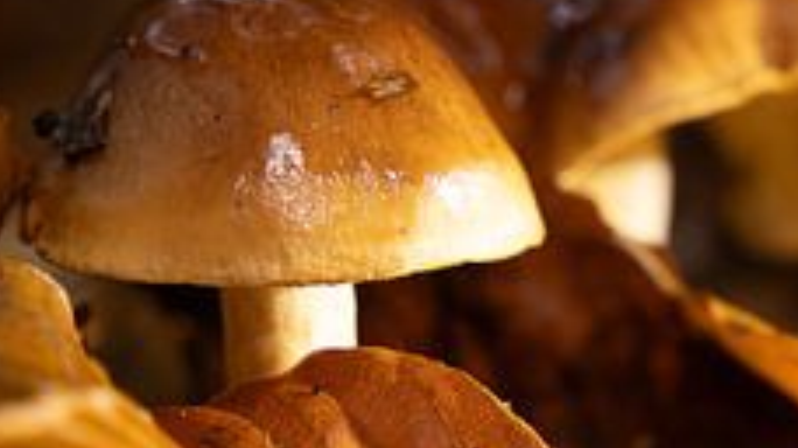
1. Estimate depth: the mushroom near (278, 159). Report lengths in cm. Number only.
22.5
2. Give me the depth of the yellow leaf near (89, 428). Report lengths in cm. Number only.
18.6
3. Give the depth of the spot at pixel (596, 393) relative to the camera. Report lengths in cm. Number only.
27.3
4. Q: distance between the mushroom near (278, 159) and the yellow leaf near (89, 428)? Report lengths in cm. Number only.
4.4
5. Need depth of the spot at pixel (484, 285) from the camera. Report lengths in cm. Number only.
27.2
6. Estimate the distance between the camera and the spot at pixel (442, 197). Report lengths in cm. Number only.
23.0
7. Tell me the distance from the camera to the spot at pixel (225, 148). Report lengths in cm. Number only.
22.6
